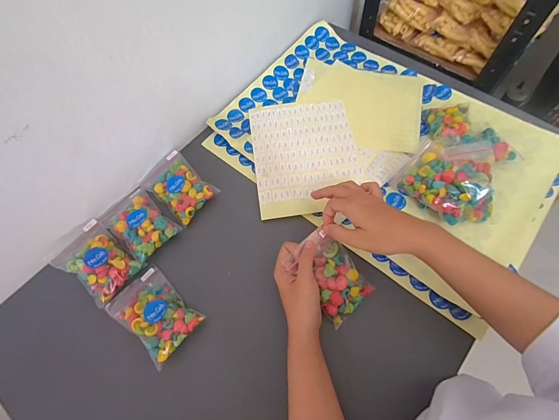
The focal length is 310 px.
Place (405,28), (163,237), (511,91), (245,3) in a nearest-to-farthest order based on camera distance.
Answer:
1. (163,237)
2. (245,3)
3. (405,28)
4. (511,91)

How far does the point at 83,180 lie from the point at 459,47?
688 millimetres

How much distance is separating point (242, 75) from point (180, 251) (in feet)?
1.026

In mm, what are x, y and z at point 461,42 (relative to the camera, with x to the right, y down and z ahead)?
(344, -317, 587)

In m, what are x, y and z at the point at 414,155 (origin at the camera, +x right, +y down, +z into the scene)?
(0.203, -0.083, 0.466)

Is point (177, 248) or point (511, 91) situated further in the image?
point (511, 91)

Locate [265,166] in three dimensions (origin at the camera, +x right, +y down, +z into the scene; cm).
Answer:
(-2.1, -6.8, 48.2)

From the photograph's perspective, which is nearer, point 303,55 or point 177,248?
point 177,248

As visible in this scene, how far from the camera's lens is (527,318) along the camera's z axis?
28.4 cm

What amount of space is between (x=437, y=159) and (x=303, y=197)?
0.619 ft

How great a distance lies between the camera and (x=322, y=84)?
21.60 inches

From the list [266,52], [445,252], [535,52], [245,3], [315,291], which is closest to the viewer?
[445,252]

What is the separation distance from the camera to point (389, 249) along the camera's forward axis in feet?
1.062

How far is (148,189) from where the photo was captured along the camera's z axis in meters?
0.472

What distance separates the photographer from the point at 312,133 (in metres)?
0.507

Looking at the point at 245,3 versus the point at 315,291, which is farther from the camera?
the point at 245,3

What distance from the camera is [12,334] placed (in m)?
0.390

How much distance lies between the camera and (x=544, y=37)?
124.1cm

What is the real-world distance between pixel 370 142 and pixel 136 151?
1.170 ft

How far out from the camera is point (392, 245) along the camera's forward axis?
1.056 ft

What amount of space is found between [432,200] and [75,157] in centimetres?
45.8

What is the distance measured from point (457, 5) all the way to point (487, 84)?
0.156m

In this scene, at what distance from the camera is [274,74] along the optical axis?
0.569 m
